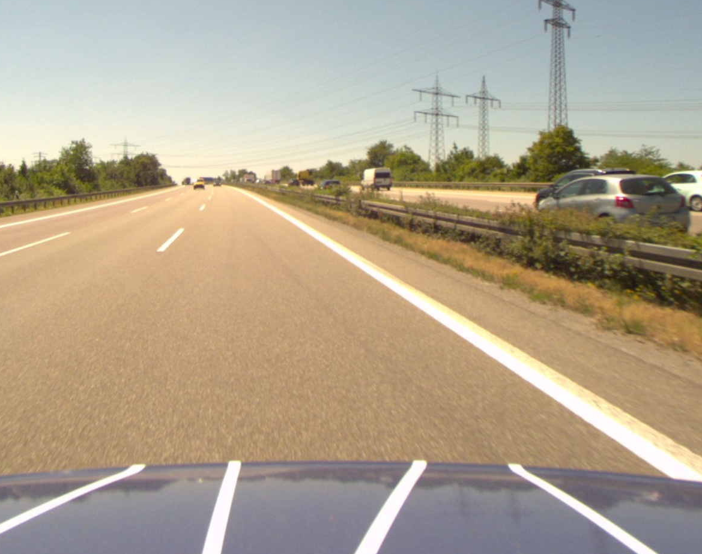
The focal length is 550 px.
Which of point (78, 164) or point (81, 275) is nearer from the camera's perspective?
point (81, 275)

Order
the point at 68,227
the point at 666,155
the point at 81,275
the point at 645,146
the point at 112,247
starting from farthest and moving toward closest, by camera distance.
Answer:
the point at 645,146
the point at 666,155
the point at 68,227
the point at 112,247
the point at 81,275

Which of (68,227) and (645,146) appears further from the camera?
(645,146)

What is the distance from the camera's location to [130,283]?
8698mm

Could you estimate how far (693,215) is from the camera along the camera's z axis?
11.6 meters

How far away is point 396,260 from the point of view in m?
11.0

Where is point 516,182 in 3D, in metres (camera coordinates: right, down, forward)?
(12.56, -7.84, 47.03)

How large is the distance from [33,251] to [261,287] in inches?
321

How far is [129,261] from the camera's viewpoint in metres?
11.0

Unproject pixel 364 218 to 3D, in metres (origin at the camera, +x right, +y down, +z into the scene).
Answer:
(0.30, -2.14, 20.14)

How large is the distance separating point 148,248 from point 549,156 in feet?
141

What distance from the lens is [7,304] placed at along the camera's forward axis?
7224 mm

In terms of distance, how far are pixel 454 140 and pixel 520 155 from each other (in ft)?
62.3

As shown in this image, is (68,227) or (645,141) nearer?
(68,227)

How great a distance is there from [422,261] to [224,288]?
14.0 ft

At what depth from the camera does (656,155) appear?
8261 cm

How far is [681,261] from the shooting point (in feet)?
21.8

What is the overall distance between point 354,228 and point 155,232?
21.2ft

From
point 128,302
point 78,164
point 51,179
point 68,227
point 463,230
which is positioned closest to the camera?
point 128,302

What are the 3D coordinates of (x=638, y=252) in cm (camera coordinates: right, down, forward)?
(327, -36, 742)

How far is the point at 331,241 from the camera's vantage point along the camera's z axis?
14.2 metres

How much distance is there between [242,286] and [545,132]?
4765 centimetres

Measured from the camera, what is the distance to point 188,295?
7.84 m
